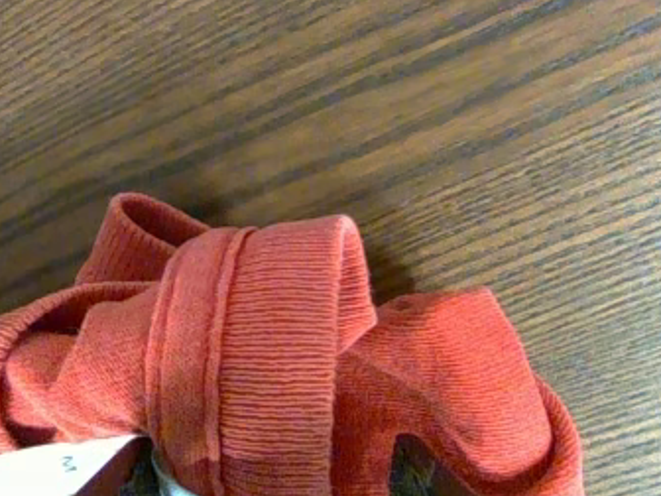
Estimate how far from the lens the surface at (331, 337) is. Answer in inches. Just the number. 3.3
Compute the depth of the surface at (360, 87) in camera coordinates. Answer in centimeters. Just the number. 13.2
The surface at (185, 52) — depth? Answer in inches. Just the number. 5.4
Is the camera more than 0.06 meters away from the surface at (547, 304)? Yes.
